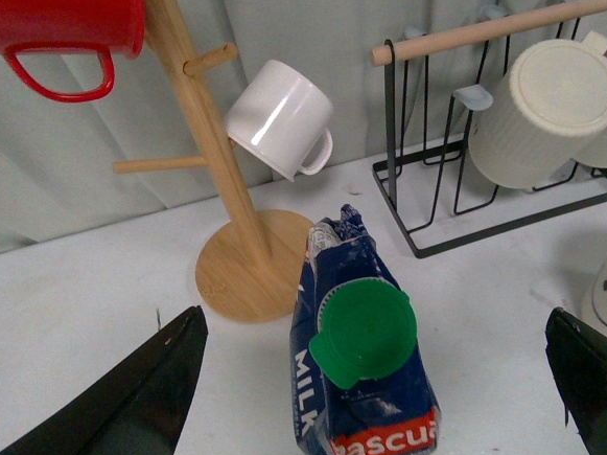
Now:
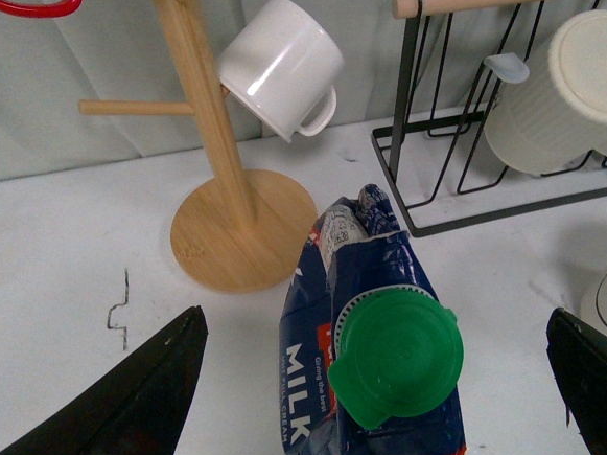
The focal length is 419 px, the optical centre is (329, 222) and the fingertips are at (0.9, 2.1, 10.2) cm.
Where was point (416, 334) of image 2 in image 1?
[377, 312]
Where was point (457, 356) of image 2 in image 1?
[412, 327]
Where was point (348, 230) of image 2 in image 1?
[325, 240]
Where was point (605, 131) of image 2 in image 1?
[571, 143]
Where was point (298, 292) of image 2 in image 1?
[302, 306]
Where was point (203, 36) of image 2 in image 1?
[210, 100]
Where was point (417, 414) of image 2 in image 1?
[384, 376]
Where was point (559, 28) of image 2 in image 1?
[517, 59]
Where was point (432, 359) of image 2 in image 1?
[391, 330]
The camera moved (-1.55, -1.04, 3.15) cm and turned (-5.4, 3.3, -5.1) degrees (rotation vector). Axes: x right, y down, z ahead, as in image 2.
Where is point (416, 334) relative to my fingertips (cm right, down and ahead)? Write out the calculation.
In image 1: (377, 312)
Lens distortion: small
With the camera's turn undone = (377, 312) rotated by (5.4, -3.3, 5.1) degrees = (346, 274)
Shift in x = 346 - 416 = -70 px
Pixels from centre = 346 - 329 = 17 px
Depth = (focal length × move right - pixels from centre × move ahead) / shift = (419 × (-1.55) - 17 × 3.15) / (-70) = (-649.45 - 53.55) / (-70) = -703 / (-70) = 10.0 cm
Right of the camera = (x - centre x) × depth / focal length = (416 - 329) × 10.0 / 419 = 2.1 cm
Down from the camera = (y - centre y) × depth / focal length = (334 - 222) × 10.0 / 419 = 2.7 cm
Offset = (right, down, depth) - fingertips = (2.1, 2.7, 10.0) - (0.9, 2.1, 10.2) = (1.2, 0.6, -0.2) cm
Between the fingers? yes
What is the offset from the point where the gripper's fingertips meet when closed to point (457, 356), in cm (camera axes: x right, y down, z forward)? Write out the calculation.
In image 1: (412, 327)
Lens distortion: small
With the camera's turn undone = (412, 327) rotated by (5.4, -3.3, 5.1) degrees = (378, 291)
Shift in x = 378 - 457 = -79 px
Pixels from centre = 378 - 329 = 49 px
Depth = (focal length × move right - pixels from centre × move ahead) / shift = (419 × (-1.55) - 49 × 3.15) / (-79) = (-649.45 - 154.35) / (-79) = -803.8 / (-79) = 10.2 cm
Right of the camera = (x - centre x) × depth / focal length = (457 - 329) × 10.2 / 419 = 3.1 cm
Down from the camera = (y - centre y) × depth / focal length = (356 - 222) × 10.2 / 419 = 3.3 cm
Offset = (right, down, depth) - fingertips = (3.1, 3.3, 10.2) - (0.9, 2.1, 10.2) = (2.2, 1.2, 0.0) cm
Between the fingers? maybe
